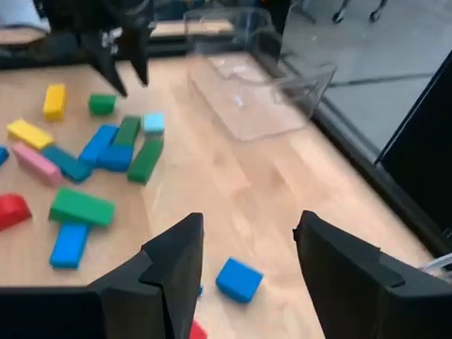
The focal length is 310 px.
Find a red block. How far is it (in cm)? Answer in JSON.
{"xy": [8, 210], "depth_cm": 31.7}
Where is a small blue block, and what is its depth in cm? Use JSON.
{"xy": [239, 278], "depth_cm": 29.4}
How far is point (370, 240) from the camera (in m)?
0.365
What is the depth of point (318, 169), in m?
0.444
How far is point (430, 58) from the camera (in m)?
3.135
